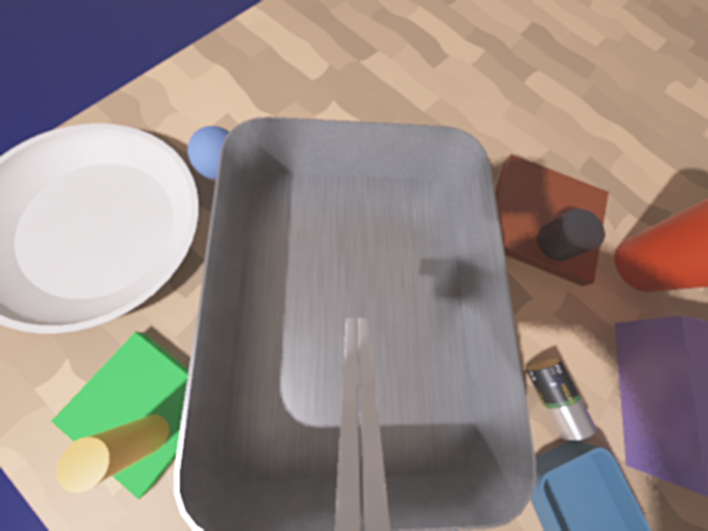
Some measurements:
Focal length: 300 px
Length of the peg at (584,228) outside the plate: 0.030 metres
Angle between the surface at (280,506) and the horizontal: 90°
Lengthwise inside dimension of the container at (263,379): 0.242 metres
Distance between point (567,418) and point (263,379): 0.220 metres
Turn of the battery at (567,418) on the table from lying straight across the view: 69°
